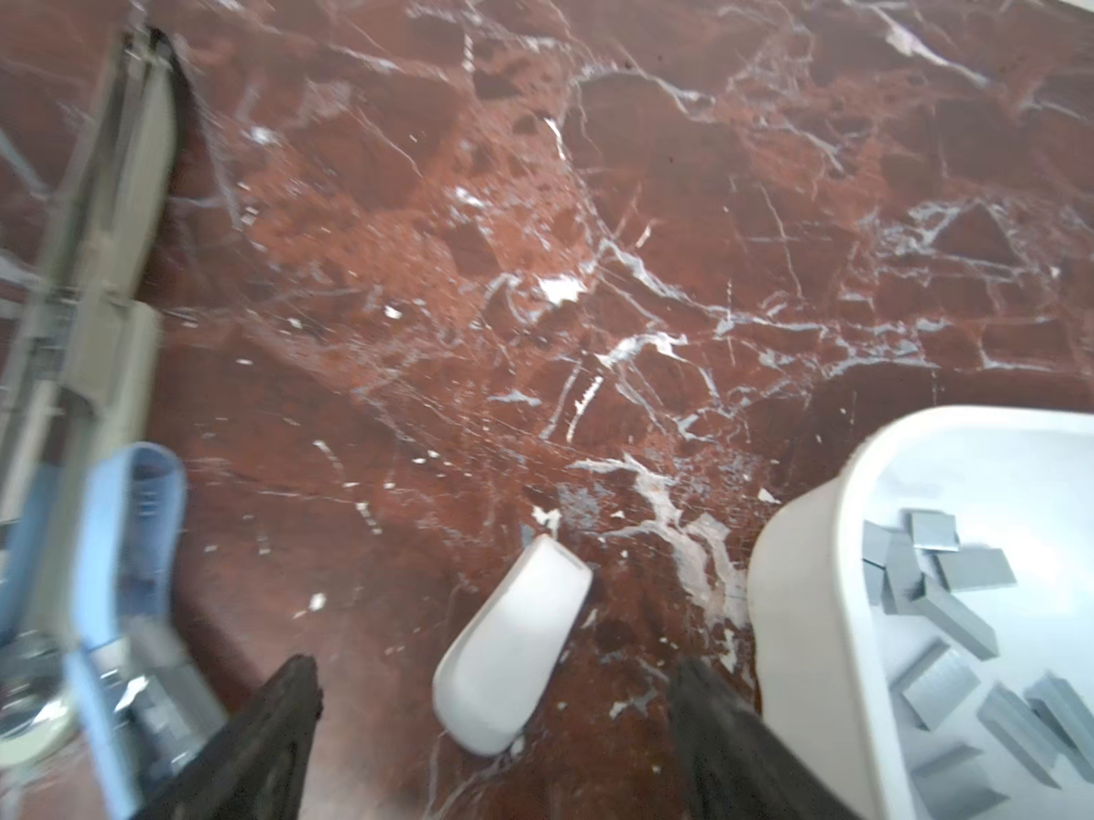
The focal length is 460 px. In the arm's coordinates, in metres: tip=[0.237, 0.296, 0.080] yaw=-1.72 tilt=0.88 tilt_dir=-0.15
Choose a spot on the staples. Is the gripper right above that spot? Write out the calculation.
Staples: pixel (956, 624)
Spot straight below the gripper: (482, 665)
Error right in the picture: about 0.169 m
Error up in the picture: about 0.009 m
Picture right, in the arm's axes = (cos(yaw), sin(yaw)) = (cos(-1.72), sin(-1.72)) = (-0.149, -0.989)
Picture up, in the arm's axes = (-sin(yaw), cos(yaw)) = (0.989, -0.149)
Move = error right * picture right + error up * picture up = 0.169 * (-0.149, -0.989) + 0.009 * (0.989, -0.149) = (-0.016, -0.168) m
Goal = tip + move = (0.237, 0.296) + (-0.016, -0.168) = (0.221, 0.128) m
Distance to move = sqrt((-0.016)^2 + (-0.168)^2) = 0.169 m
Lined up (within 0.02 m)? 0.169 >= 0.02, so no
